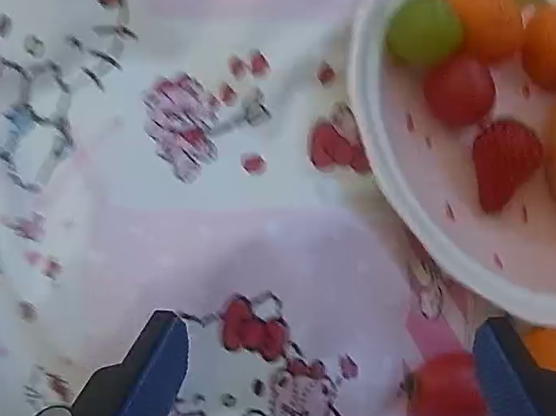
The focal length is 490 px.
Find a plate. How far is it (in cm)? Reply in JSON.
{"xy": [522, 257], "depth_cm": 20.5}
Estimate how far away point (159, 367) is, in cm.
9.4
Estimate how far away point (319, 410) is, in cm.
16.3
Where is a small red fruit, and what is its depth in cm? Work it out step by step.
Pixel: (456, 85)
Opposite edges: (446, 59), (473, 123)
Size in pixels = √((473 − 446)² + (123 − 59)²) = 69 px
Actual size ≈ 3.0 cm
Distance = focal length × actual size ÷ size in pixels = 490 × 3.0 ÷ 69 = 21.3 cm
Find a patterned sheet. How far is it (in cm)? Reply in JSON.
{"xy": [62, 106], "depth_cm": 18.0}
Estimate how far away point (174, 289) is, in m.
0.152
